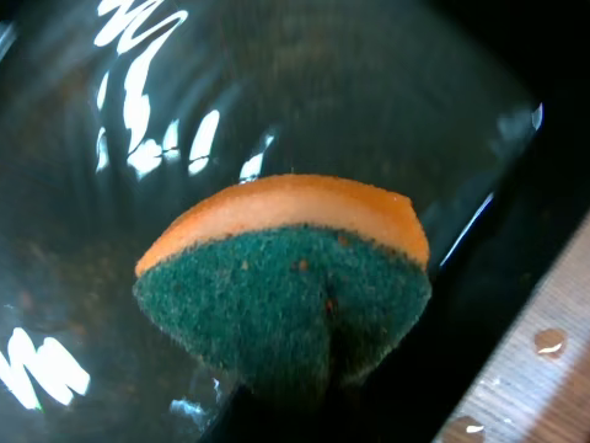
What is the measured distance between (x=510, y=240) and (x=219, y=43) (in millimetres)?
118

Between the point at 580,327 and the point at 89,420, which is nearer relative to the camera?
the point at 89,420

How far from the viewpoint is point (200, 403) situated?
146 millimetres

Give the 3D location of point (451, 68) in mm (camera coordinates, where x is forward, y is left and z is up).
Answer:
(145, -57, 56)

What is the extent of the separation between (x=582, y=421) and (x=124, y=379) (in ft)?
0.62

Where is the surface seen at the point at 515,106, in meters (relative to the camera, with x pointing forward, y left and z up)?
(0.148, -0.083, 0.043)

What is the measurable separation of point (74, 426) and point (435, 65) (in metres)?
0.18

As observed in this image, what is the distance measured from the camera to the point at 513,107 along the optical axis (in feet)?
0.49

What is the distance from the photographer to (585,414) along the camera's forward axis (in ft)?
0.55

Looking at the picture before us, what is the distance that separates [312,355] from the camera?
63 mm

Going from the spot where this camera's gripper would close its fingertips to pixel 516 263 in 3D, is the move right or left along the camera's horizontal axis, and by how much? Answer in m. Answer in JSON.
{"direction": "right", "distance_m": 0.069}

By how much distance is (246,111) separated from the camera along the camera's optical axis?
138mm

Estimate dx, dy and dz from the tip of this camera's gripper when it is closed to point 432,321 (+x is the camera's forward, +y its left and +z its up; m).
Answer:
(0.045, -0.048, -0.001)

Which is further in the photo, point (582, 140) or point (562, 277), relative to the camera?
point (562, 277)

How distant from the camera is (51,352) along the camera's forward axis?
0.453 ft

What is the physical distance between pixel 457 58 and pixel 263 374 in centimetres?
13.3

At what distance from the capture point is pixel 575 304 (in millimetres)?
163

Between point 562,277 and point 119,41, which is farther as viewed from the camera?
point 562,277

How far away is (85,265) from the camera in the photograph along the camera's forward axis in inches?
5.38

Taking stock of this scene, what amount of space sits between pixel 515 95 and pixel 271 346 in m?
0.14

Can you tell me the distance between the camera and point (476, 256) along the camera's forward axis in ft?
0.46

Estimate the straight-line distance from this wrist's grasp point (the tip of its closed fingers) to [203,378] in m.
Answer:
0.06

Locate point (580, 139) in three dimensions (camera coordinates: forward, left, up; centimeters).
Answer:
(12.7, -9.3, 2.7)

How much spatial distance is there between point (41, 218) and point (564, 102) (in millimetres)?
185

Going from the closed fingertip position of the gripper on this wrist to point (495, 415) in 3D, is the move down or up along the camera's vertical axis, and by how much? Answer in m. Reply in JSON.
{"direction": "down", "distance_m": 0.047}
